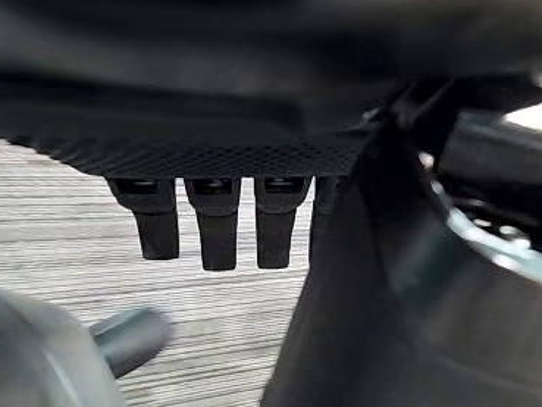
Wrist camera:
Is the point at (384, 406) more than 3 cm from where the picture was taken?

Yes.

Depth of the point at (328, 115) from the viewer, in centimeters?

About 6.6 cm.

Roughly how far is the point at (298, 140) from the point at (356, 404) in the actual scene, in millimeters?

About 44 mm.

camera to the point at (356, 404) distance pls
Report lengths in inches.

About 2.7 in.

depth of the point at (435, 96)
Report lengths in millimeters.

About 64 mm.

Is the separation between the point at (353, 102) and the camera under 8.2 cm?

Yes.

